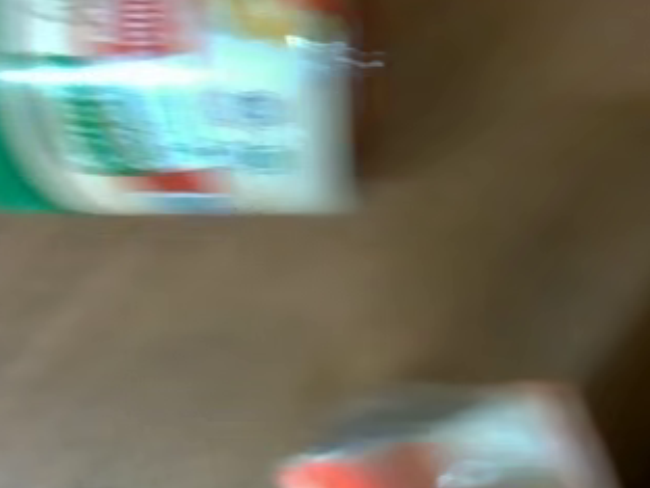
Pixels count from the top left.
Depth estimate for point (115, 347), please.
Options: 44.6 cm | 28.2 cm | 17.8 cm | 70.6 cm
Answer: 17.8 cm
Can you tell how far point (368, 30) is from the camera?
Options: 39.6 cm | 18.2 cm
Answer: 18.2 cm
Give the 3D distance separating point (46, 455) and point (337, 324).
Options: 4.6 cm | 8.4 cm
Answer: 8.4 cm
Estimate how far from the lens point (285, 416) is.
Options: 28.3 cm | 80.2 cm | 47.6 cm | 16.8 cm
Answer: 16.8 cm
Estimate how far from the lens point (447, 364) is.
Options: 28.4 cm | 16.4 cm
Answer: 16.4 cm
